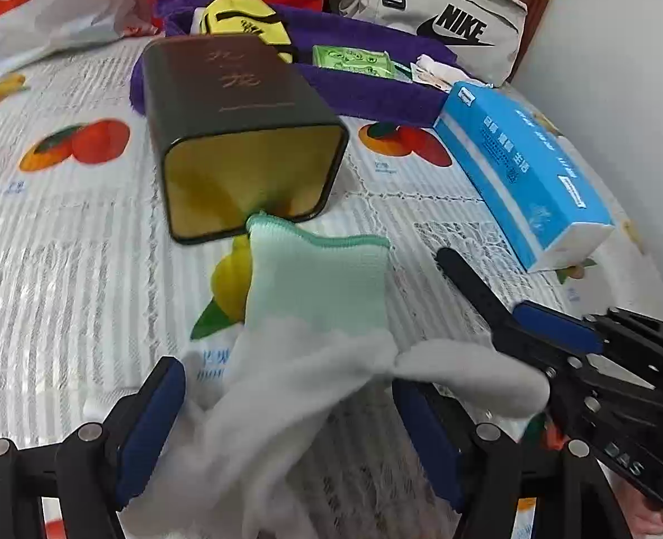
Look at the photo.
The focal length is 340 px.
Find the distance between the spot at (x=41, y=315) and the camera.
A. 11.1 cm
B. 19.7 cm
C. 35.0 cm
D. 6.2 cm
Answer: A. 11.1 cm
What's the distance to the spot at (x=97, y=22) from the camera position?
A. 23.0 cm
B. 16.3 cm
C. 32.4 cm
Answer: A. 23.0 cm
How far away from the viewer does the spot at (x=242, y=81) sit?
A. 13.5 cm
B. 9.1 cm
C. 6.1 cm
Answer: A. 13.5 cm
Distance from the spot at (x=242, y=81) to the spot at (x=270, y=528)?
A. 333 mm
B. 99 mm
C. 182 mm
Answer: C. 182 mm
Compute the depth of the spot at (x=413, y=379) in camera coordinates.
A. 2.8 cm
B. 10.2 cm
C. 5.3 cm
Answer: B. 10.2 cm
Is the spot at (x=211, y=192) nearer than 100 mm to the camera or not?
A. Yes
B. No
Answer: B. No
